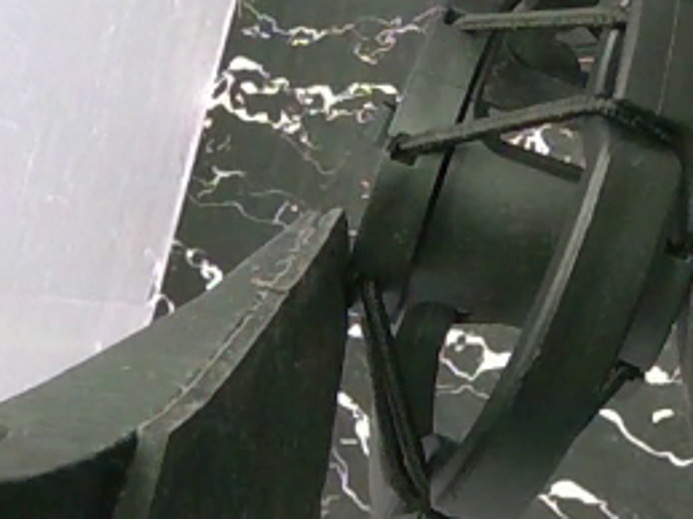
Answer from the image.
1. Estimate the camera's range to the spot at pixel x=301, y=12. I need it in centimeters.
About 69.9 centimeters from the camera.
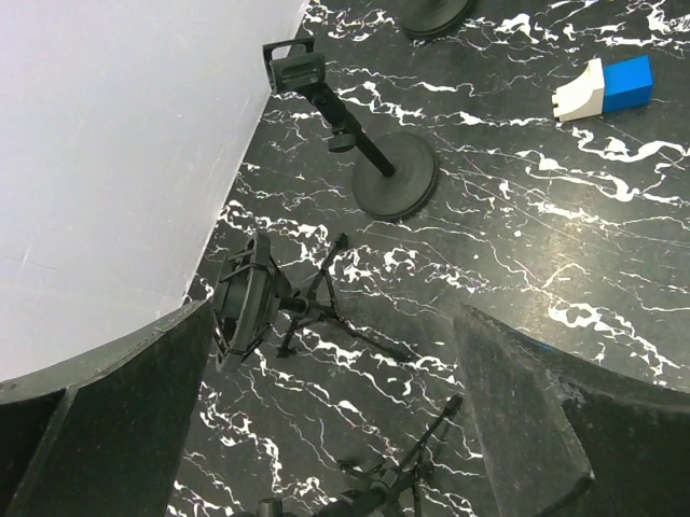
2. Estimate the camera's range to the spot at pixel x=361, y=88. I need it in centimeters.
About 59.8 centimeters from the camera.
